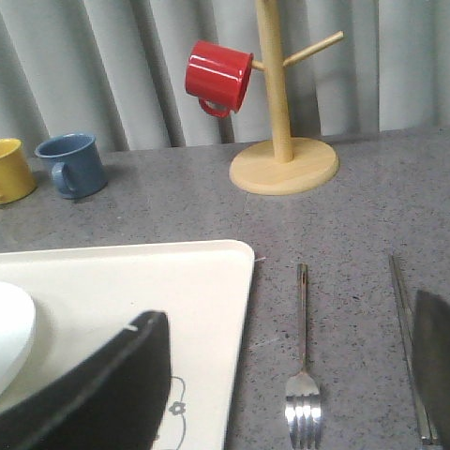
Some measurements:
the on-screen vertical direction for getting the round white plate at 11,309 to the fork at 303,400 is down
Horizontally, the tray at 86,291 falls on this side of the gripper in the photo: left
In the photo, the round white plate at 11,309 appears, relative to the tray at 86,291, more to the left.
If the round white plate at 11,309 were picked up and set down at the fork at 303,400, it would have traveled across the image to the right.
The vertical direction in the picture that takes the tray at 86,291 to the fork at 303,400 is down.
